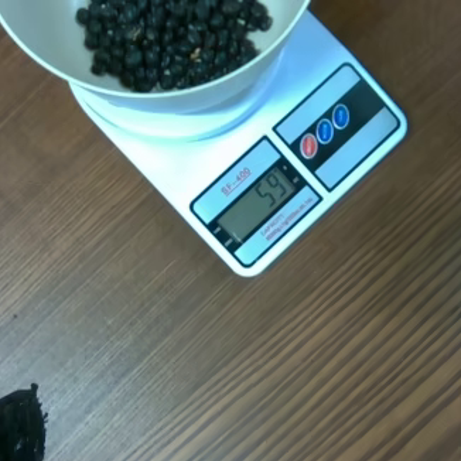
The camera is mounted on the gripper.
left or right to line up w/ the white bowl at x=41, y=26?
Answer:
Left
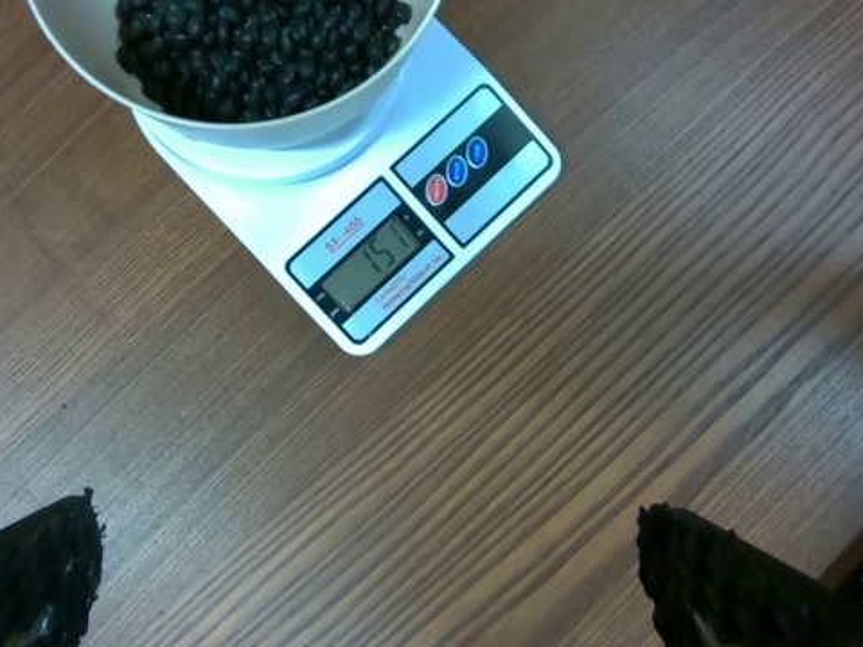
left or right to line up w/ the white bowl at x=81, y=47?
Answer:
Left
